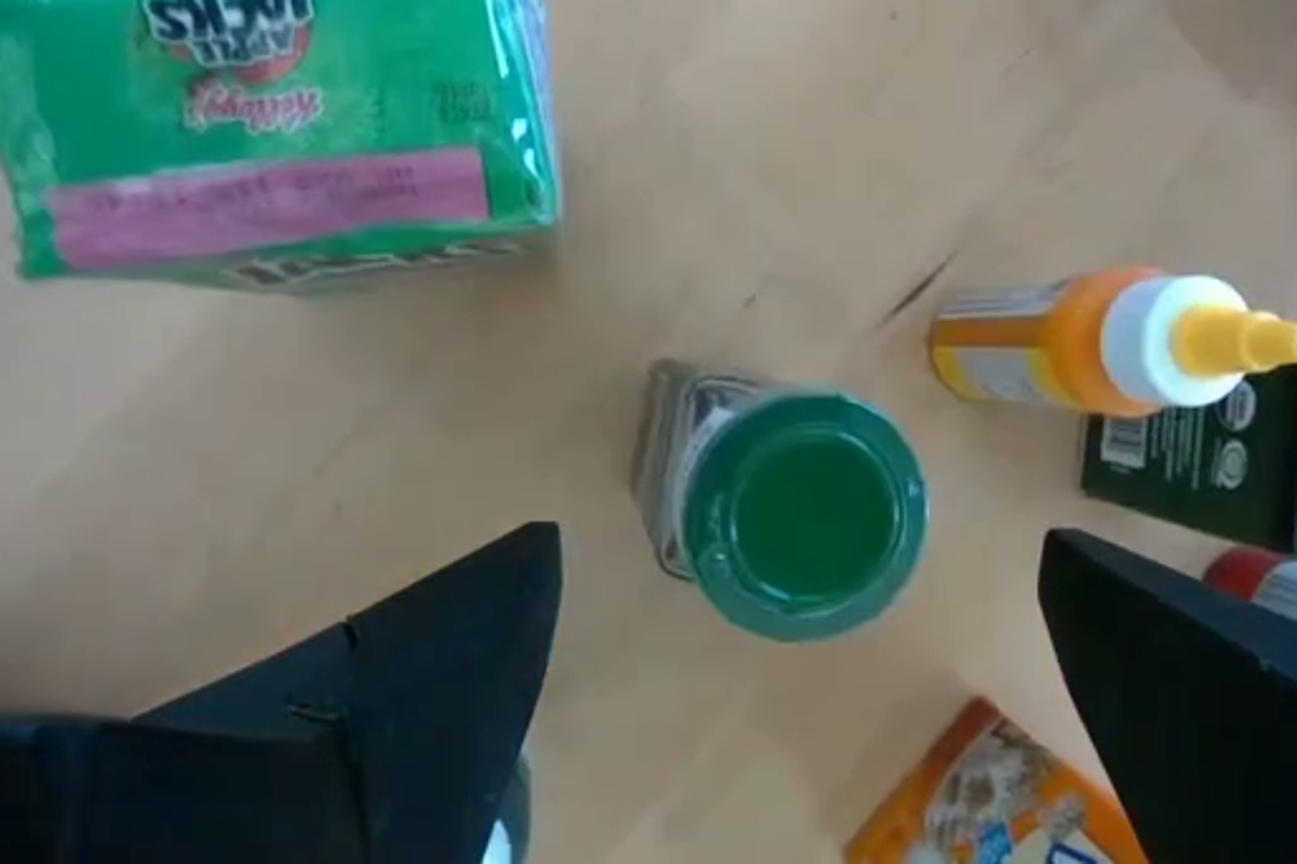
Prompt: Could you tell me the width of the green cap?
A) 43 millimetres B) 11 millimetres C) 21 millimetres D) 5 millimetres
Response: A) 43 millimetres

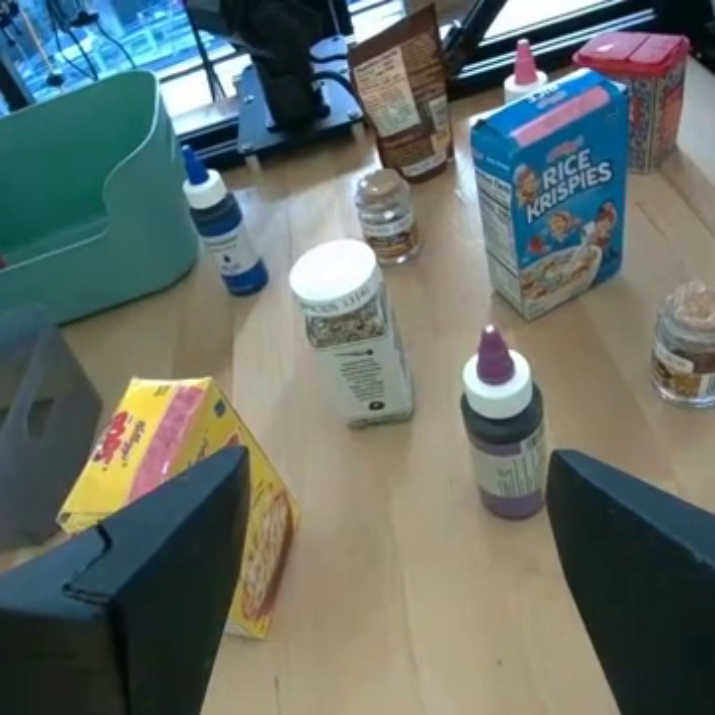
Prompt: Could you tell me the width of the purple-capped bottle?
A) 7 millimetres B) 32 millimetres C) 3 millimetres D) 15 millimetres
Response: B) 32 millimetres

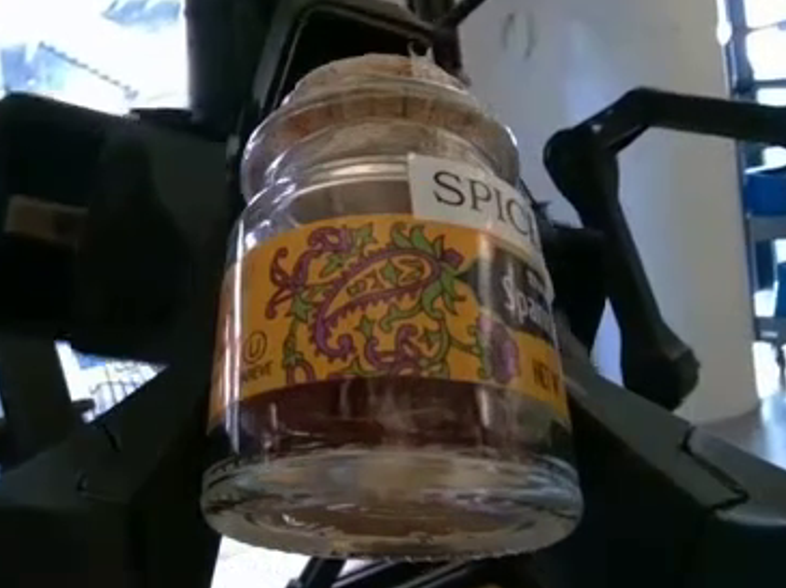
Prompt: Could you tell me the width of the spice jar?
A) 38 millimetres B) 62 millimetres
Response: A) 38 millimetres

